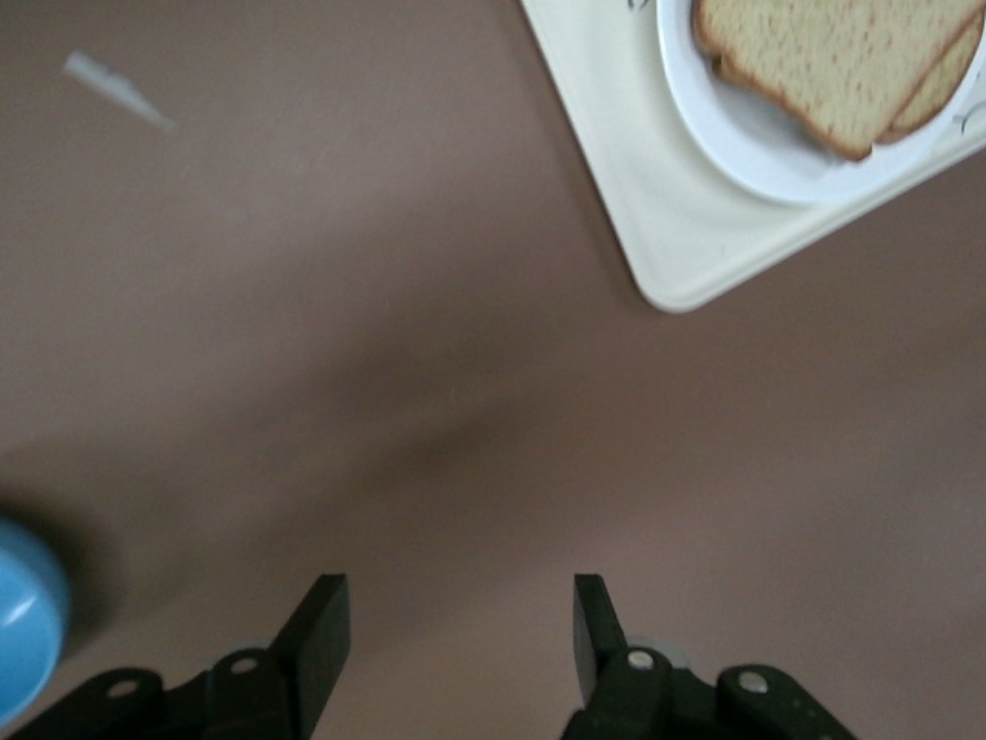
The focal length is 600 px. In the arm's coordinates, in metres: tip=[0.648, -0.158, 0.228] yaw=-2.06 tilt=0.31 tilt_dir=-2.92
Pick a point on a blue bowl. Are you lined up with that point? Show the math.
Blue bowl: at (28, 617)
Spot straight below the gripper: (406, 363)
Gap right in the picture ≈ -0.240 m
Gap up in the picture ≈ -0.138 m
Picture right, in the arm's axes = (cos(yaw), sin(yaw)) = (cos(-2.06), sin(-2.06)) = (-0.470, -0.883)
Picture up, in the arm's axes = (-sin(yaw), cos(yaw)) = (0.883, -0.470)
Move = gap right × picture right + gap up × picture up = -0.240 × (-0.470, -0.883) + (-0.138) × (0.883, -0.470) = (-0.009, 0.277) m
New position = tip + move = (0.648, -0.158) + (-0.009, 0.277) = (0.639, 0.119) m
Length of the move = √((-0.009)² + 0.277²) = 0.277 m
Lined up (within 0.02 m)? 0.277 ≥ 0.02, so no
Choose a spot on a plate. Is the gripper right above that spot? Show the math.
Plate: at (751, 139)
Spot straight below the gripper: (406, 363)
Gap right in the picture ≈ 0.233 m
Gap up in the picture ≈ 0.133 m
Picture right, in the arm's axes = (cos(yaw), sin(yaw)) = (cos(-2.06), sin(-2.06)) = (-0.470, -0.883)
Picture up, in the arm's axes = (-sin(yaw), cos(yaw)) = (0.883, -0.470)
Move = gap right × picture right + gap up × picture up = 0.233 × (-0.470, -0.883) + 0.133 × (0.883, -0.470) = (0.008, -0.268) m
New position = tip + move = (0.648, -0.158) + (0.008, -0.268) = (0.656, -0.426) m
Length of the move = √(0.008² + (-0.268)²) = 0.268 m
Lined up (within 0.02 m)? 0.268 ≥ 0.02, so no
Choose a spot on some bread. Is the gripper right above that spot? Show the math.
Bread: at (843, 65)
Spot straight below the gripper: (406, 363)
Gap right in the picture ≈ 0.271 m
Gap up in the picture ≈ 0.172 m
Picture right, in the arm's axes = (cos(yaw), sin(yaw)) = (cos(-2.06), sin(-2.06)) = (-0.470, -0.883)
Picture up, in the arm's axes = (-sin(yaw), cos(yaw)) = (0.883, -0.470)
Move = gap right × picture right + gap up × picture up = 0.271 × (-0.470, -0.883) + 0.172 × (0.883, -0.470) = (0.025, -0.320) m
New position = tip + move = (0.648, -0.158) + (0.025, -0.320) = (0.673, -0.478) m
Length of the move = √(0.025² + (-0.320)²) = 0.321 m
Lined up (within 0.02 m)? 0.321 ≥ 0.02, so no
